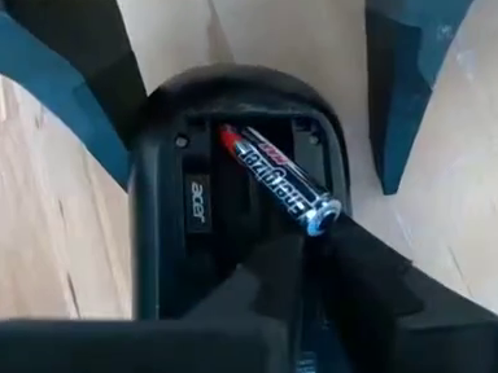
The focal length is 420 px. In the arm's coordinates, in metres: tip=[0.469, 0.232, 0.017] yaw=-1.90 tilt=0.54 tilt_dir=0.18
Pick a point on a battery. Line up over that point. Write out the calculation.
Battery: at (308, 202)
Going straight down, the gripper lands at: (329, 228)
Offset right in the image: about 0.002 m
Offset up in the image: about 0.008 m
Image right, in the arm's axes = (cos(yaw), sin(yaw)) = (cos(-1.90), sin(-1.90)) = (-0.323, -0.946)
Image up, in the arm's axes = (-sin(yaw), cos(yaw)) = (0.946, -0.323)
Move = offset right * image right + offset up * image up = 0.002 * (-0.323, -0.946) + 0.008 * (0.946, -0.323) = (0.007, -0.004) m
Target = tip + move = (0.469, 0.232) + (0.007, -0.004) = (0.476, 0.228) m
Length of the move = sqrt(0.007^2 + (-0.004)^2) = 0.008 m
Lined up to begin with (within 0.02 m)? 0.008 < 0.02, so yes
